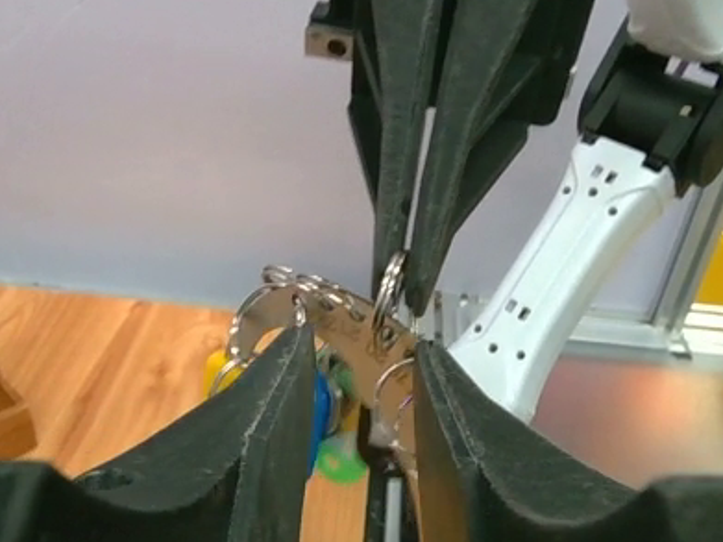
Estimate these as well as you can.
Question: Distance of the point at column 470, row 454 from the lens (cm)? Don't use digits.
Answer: eight centimetres

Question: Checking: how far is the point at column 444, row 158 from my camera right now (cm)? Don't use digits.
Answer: fifteen centimetres

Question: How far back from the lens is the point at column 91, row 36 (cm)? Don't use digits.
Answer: sixty-seven centimetres

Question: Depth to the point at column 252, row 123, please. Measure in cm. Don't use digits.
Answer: seventy-one centimetres

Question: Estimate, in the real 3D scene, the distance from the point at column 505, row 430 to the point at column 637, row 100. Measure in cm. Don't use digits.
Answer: forty-two centimetres

